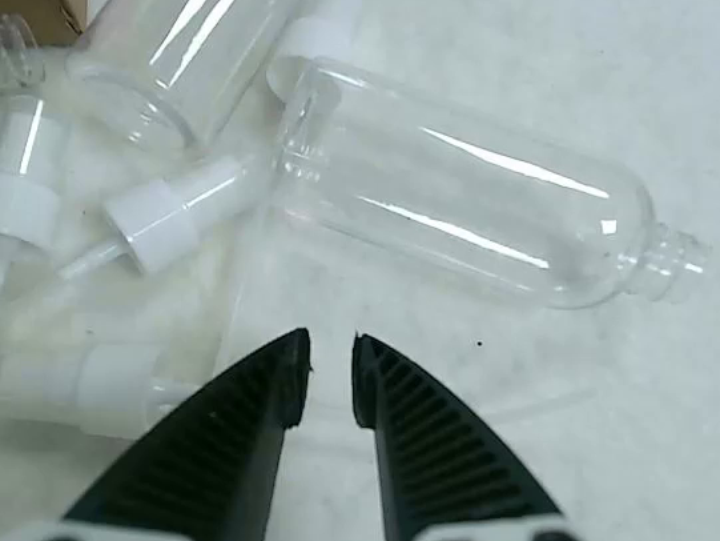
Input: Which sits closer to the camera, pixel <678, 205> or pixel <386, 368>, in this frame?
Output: pixel <386, 368>
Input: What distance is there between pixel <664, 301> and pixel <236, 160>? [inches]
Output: 5.6
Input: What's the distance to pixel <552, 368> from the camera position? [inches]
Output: 7.2
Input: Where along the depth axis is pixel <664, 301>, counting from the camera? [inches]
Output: 7.5
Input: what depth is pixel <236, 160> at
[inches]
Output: 7.5
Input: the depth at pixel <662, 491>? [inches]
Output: 6.8
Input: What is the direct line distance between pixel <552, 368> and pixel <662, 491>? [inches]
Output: 1.8
